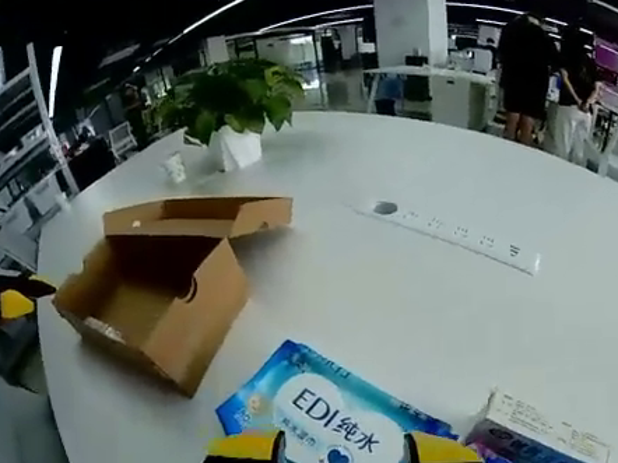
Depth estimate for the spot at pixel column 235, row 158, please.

73.8 cm.

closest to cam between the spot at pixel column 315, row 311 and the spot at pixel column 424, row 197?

The spot at pixel column 315, row 311.

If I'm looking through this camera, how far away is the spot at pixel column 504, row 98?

199.4 cm.

